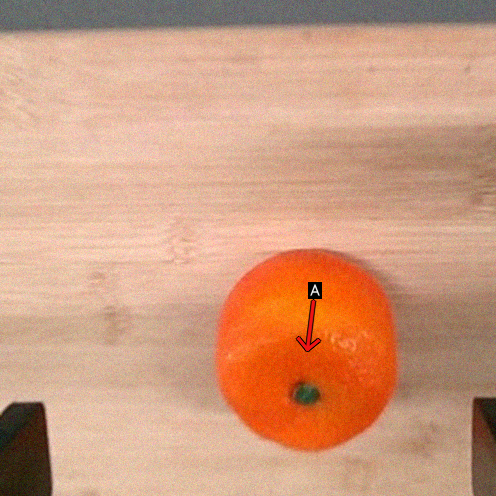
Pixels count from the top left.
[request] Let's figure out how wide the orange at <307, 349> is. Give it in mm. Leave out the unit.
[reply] 64
